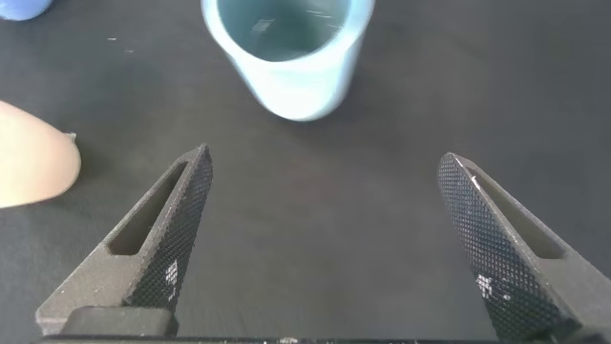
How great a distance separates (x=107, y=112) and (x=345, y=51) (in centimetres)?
20.6

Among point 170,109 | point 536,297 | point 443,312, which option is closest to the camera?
point 536,297

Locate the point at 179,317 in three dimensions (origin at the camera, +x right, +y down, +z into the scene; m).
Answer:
(-0.089, 0.103, 0.223)

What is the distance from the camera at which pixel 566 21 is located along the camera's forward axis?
0.235 metres

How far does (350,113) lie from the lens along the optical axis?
0.235 m

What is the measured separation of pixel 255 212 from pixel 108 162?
0.124 metres

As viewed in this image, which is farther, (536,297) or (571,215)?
(571,215)

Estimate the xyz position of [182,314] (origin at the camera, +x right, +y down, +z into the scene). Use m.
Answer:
(-0.087, 0.101, 0.223)

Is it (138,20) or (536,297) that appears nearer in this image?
(536,297)

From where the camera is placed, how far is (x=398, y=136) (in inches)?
9.08

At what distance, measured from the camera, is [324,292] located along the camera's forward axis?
21.9 centimetres

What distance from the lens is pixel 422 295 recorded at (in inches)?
8.50

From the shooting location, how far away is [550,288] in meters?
0.071

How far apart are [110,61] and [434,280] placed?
0.303 meters

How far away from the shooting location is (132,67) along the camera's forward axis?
0.249 meters

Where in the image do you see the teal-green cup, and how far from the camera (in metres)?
(285, 53), 0.233 metres

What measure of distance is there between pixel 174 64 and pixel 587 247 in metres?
0.334

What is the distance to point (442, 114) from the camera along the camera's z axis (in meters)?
0.231
